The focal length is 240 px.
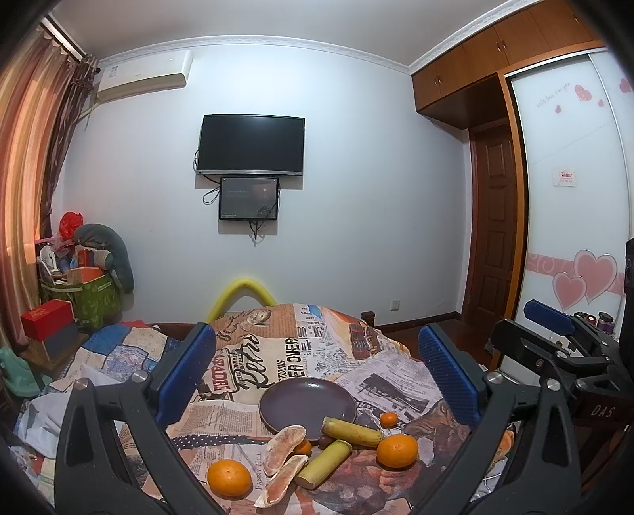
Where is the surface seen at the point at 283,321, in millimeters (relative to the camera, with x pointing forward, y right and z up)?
(846, -121, -236)

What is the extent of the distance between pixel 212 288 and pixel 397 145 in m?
1.862

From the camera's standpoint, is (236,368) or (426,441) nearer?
(426,441)

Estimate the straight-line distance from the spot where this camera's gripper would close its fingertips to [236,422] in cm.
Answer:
39.0

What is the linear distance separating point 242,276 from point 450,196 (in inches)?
79.47

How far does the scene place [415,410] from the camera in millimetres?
418

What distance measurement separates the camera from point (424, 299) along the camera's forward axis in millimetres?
2166

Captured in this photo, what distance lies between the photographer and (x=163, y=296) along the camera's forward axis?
150.2cm

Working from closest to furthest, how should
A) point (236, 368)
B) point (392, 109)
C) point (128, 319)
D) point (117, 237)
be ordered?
point (236, 368), point (117, 237), point (128, 319), point (392, 109)

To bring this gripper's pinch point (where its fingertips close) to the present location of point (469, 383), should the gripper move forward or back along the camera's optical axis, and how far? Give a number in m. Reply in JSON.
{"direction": "back", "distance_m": 0.063}

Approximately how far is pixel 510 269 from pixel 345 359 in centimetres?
191.5

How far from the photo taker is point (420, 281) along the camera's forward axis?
211.1 centimetres

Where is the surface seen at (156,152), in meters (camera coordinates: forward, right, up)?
(1.357, -1.157, 0.739)

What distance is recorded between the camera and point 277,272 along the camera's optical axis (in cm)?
172.3

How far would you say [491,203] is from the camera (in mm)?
1828

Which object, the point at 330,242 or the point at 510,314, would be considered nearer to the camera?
the point at 510,314

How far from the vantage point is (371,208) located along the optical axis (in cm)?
186.3

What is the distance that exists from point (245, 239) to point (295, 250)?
1.198 ft

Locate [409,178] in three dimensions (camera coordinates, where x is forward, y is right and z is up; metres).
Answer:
(1.926, 0.787, 0.665)

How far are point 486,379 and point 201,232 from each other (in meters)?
1.718

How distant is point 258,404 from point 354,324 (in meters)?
0.554

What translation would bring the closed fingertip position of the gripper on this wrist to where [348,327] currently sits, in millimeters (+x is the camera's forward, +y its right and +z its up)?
(739, 114, -229)

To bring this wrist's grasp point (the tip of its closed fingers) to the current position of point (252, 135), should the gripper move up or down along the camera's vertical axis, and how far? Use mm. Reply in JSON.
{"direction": "up", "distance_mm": 848}

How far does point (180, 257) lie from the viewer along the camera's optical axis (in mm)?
1512

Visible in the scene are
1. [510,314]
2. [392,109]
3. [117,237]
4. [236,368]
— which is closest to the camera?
[236,368]

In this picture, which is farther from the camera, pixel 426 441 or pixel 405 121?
pixel 405 121

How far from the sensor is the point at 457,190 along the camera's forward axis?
2.106 m
